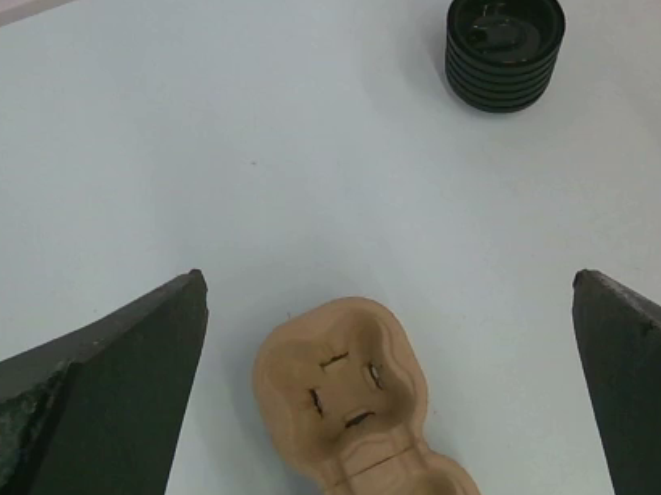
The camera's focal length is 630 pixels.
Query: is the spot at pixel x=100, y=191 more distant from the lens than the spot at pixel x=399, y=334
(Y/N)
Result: Y
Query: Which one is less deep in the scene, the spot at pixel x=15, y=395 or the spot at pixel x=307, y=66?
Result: The spot at pixel x=15, y=395
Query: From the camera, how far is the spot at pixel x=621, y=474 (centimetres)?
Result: 11.7 centimeters
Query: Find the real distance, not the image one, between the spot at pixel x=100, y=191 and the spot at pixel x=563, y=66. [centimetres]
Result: 41.4 centimeters
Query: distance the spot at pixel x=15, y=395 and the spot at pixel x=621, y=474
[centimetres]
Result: 10.3 centimeters
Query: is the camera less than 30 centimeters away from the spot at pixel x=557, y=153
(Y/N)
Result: N
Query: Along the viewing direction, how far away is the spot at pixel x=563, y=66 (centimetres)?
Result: 52.3 centimeters
